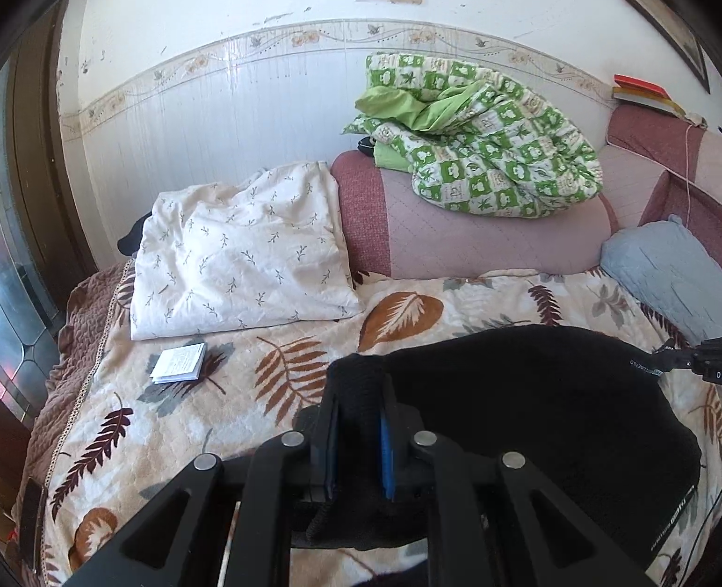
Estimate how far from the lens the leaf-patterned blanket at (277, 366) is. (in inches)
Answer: 13.9 in.
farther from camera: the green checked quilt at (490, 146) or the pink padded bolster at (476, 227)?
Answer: The pink padded bolster.
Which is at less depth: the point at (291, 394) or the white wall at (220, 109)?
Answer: The point at (291, 394).
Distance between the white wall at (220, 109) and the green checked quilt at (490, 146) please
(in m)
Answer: 0.659 m.
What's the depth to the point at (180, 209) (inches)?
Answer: 17.6 in.
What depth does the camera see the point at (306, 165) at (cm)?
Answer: 52.8 cm.
